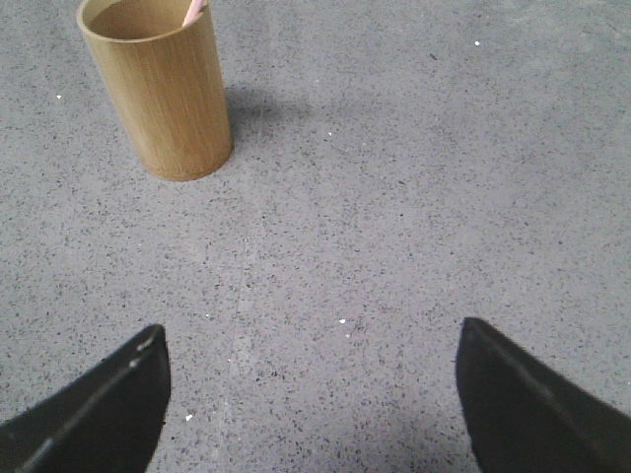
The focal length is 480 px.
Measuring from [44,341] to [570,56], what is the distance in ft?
1.76

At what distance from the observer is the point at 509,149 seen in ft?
1.39

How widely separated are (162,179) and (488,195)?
10.47 inches

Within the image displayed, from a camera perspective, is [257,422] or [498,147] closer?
[257,422]

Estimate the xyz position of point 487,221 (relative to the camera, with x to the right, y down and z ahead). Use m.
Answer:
(0.136, -0.003, 0.379)

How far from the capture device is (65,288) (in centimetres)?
34.1

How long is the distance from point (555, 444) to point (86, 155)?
42.0cm

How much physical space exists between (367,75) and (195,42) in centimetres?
21.8

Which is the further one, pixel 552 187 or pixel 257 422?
pixel 552 187

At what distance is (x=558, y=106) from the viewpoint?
0.46 m

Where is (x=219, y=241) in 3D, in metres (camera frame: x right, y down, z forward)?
(-0.070, 0.013, 0.365)

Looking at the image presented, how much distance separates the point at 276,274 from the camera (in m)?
0.35

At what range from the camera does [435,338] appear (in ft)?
1.05

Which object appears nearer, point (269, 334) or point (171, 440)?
point (171, 440)

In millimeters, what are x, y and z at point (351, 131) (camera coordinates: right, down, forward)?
(35, -84, 437)

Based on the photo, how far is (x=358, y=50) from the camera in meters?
0.51

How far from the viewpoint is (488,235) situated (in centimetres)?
37.1

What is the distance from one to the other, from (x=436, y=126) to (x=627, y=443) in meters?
0.40

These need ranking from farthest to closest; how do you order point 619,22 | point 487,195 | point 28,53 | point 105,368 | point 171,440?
point 619,22 > point 28,53 > point 487,195 > point 171,440 > point 105,368

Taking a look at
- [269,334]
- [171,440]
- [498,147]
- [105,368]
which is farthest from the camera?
[498,147]

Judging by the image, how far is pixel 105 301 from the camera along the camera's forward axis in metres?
0.34

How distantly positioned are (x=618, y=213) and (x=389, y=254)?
0.19m

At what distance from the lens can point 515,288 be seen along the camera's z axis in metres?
0.34
